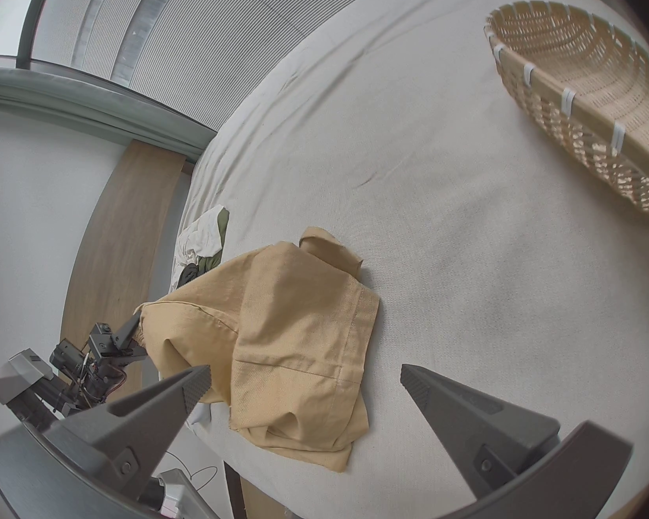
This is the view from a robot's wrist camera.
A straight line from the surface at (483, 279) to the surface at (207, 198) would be 826 millimeters long.
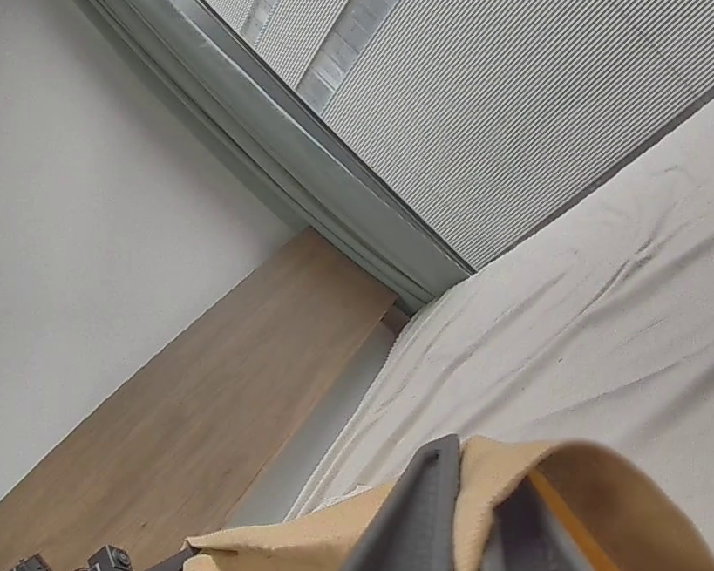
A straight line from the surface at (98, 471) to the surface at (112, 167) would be 902 millimeters long.
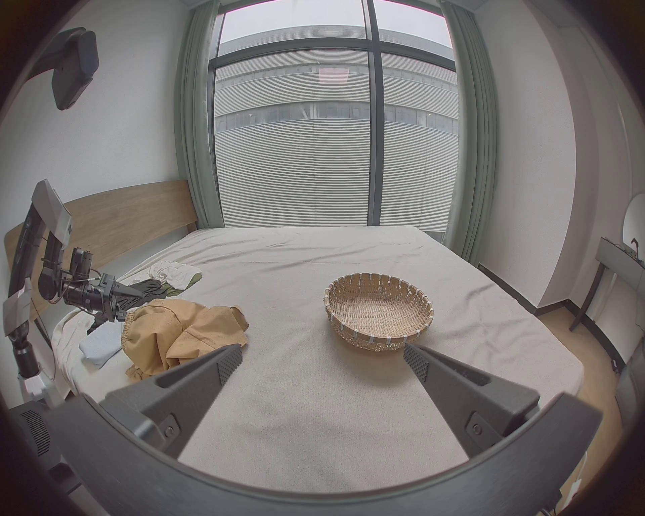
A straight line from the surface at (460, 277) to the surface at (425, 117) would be 1315 millimeters long.
